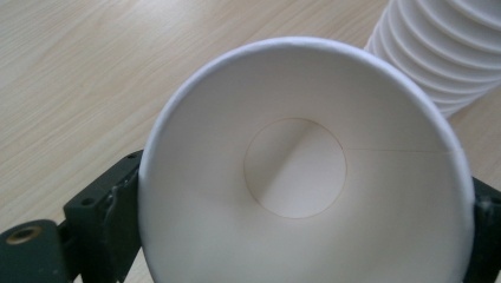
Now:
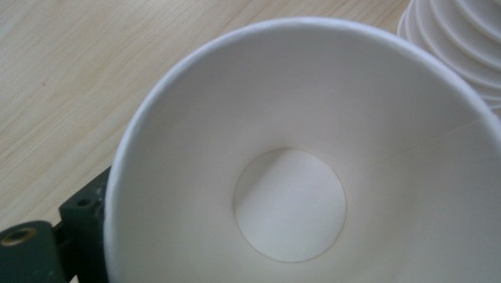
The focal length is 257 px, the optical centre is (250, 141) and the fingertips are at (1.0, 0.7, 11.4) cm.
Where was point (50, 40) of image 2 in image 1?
[89, 52]
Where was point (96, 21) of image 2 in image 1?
[128, 40]
